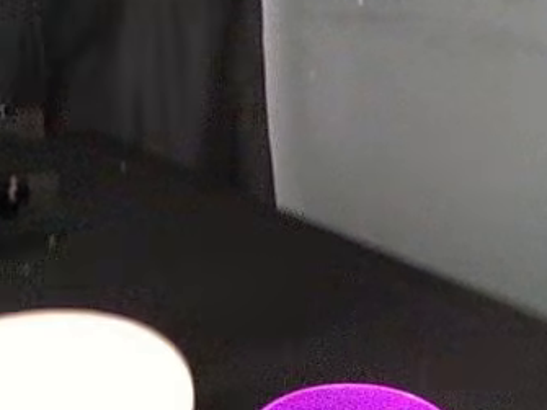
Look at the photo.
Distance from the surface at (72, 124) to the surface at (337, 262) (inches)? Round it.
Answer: Roughly 21 in.
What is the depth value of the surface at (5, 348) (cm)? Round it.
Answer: Roughly 29 cm.
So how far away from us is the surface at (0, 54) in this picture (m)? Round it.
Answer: Roughly 0.84 m.
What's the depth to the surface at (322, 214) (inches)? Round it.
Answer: Roughly 40 in.
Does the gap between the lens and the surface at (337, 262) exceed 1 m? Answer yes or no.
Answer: No.
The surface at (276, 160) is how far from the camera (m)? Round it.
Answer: Roughly 1.06 m.
